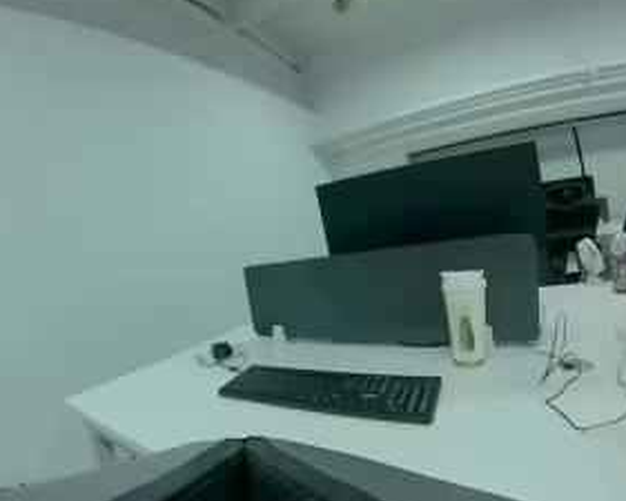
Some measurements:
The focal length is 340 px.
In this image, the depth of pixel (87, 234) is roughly 1.41 m.
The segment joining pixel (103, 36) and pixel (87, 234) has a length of 1.29 m.
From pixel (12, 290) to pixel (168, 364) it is 0.83 m.
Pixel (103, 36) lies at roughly 1.64 m from the camera.
